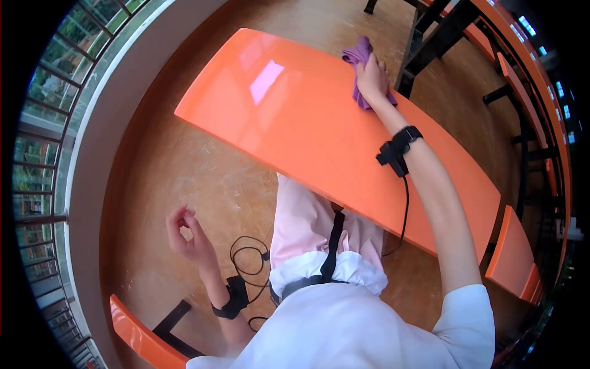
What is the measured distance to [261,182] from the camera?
777 millimetres

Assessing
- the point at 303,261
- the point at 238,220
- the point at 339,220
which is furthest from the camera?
the point at 238,220

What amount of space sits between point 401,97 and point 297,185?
35.7cm

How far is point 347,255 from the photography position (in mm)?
410

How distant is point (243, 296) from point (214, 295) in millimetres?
73

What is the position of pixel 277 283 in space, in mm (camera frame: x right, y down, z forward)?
(-56, 231, 401)

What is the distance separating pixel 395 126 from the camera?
0.27 metres

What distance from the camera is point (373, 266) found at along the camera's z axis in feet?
1.39

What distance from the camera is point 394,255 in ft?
2.57

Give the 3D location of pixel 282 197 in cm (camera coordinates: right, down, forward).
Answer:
(-5.6, 3.4, 54.8)

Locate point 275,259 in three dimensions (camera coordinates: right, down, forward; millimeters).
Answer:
(-72, 203, 495)

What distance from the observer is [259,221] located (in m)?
0.78

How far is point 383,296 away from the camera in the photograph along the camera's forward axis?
32.59 inches

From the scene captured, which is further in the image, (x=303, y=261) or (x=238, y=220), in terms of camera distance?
(x=238, y=220)

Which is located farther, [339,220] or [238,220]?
[238,220]

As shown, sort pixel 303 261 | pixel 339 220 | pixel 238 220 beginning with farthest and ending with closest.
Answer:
pixel 238 220 → pixel 339 220 → pixel 303 261

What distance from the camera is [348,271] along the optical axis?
0.38 m

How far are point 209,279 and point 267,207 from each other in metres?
0.53

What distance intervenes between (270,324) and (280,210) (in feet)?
1.16

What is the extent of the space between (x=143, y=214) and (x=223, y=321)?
895 millimetres

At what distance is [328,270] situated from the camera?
15.09 inches

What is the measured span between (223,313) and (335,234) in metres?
0.34
